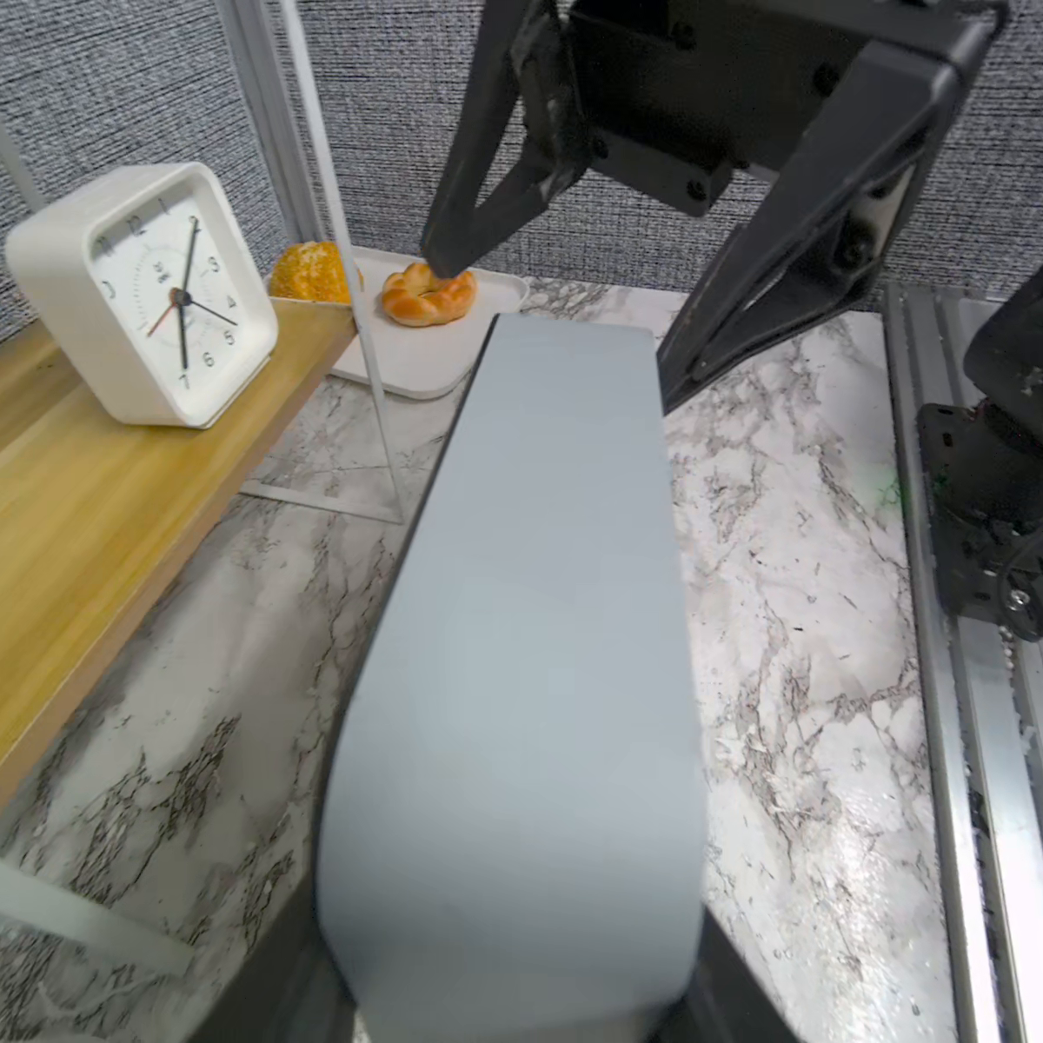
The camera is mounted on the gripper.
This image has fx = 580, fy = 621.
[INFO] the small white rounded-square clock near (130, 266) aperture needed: 9.3cm
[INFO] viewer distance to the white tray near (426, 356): 57.4cm
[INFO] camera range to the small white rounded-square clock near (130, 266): 23.2cm
